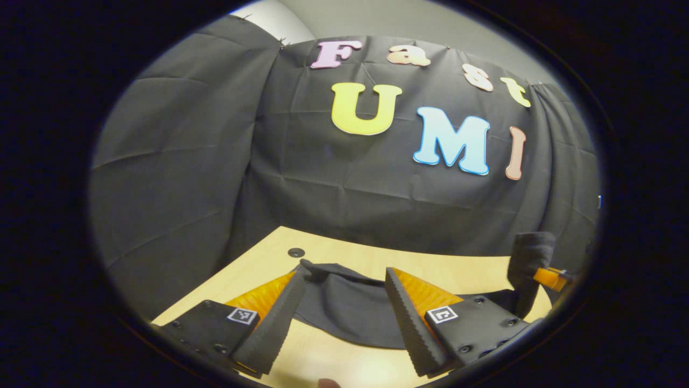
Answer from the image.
distance camera to the pale wooden bench at pixel 344,258 ... 58.3 centimetres
distance camera to the point at 464,125 ... 61.3 centimetres
distance camera to the point at 360,270 ... 52.5 centimetres
distance camera to the point at 405,144 ... 73.9 centimetres
distance camera to the point at 319,92 ... 81.2 centimetres
distance camera to the point at 240,157 ... 96.0 centimetres
